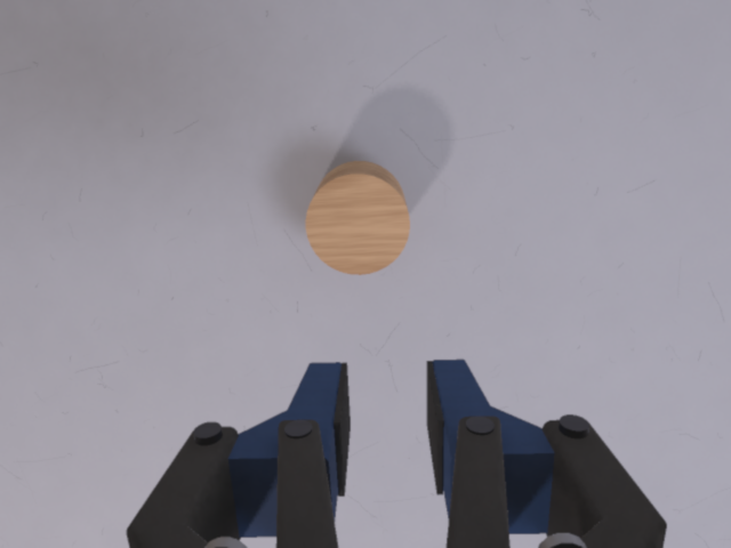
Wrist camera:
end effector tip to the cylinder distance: 99 mm
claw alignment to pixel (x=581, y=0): right: 75 mm, up: 97 mm
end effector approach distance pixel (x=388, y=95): 128 mm
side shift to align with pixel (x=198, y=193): left: 81 mm
